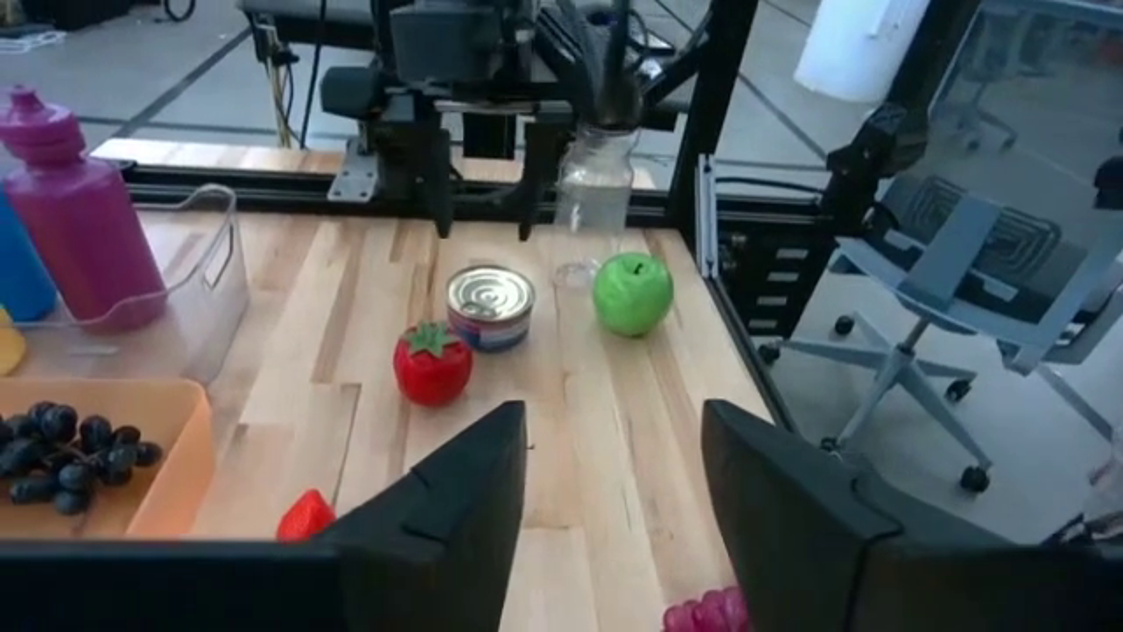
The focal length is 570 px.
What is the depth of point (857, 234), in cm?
80.5
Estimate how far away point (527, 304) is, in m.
0.533
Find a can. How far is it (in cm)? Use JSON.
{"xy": [488, 288], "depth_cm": 54.3}
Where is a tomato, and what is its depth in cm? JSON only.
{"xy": [430, 351], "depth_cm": 44.5}
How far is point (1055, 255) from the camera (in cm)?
118.7
